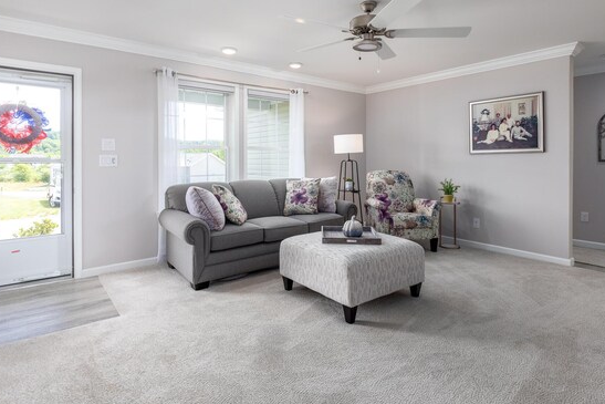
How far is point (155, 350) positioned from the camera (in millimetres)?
2284

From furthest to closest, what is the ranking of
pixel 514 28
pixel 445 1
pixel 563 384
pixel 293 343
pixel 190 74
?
pixel 190 74 → pixel 514 28 → pixel 445 1 → pixel 293 343 → pixel 563 384

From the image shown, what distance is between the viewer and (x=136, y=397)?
5.97ft

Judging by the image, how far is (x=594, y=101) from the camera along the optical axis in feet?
15.8

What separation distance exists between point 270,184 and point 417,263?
227 cm

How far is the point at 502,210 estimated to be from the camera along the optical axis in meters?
4.65

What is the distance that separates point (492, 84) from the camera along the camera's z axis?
182 inches

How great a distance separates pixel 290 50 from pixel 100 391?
141 inches

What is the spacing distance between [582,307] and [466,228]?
217 centimetres

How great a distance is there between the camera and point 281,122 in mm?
5239

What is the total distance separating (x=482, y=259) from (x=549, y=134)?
1.57 meters

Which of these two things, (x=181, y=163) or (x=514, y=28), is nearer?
(x=514, y=28)

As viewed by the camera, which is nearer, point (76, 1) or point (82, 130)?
point (76, 1)

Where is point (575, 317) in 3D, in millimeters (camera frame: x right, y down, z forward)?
(1993, 839, 2740)

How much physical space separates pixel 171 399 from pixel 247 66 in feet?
12.9

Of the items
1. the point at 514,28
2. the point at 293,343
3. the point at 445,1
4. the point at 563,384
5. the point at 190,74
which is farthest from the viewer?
the point at 190,74

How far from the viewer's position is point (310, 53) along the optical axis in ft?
14.0

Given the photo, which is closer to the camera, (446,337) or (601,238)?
(446,337)

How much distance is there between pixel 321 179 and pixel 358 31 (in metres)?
2.23

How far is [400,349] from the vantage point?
229 centimetres

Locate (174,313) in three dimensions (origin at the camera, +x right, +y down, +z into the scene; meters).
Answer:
(-0.97, 0.84, 2.83)

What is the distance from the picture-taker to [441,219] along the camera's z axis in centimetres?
532

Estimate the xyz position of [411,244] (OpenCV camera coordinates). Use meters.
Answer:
(0.89, 0.34, 3.06)
